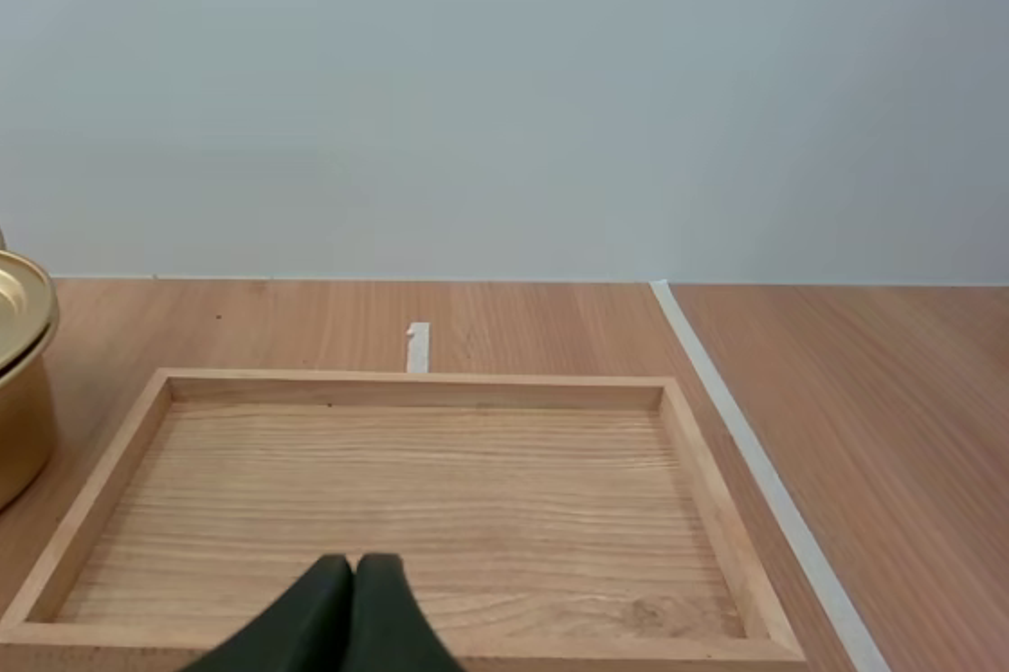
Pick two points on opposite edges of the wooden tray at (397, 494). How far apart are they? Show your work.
Actual size ≈ 25.9 cm
Edges: (59, 528), (751, 544)
Size in the image = sqrt((751 - 59)^2 + (544 - 528)^2) = 692 px
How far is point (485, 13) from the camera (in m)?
0.39
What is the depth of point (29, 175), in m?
0.44
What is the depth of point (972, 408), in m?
0.36
